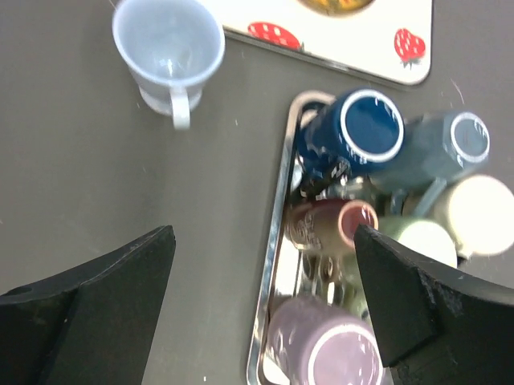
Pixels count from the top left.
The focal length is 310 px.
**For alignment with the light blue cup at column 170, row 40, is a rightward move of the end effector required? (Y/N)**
N

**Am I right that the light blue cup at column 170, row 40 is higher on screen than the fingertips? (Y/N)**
Y

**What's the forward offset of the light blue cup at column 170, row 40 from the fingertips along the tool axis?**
approx. 7.8 inches

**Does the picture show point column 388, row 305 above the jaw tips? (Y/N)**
N

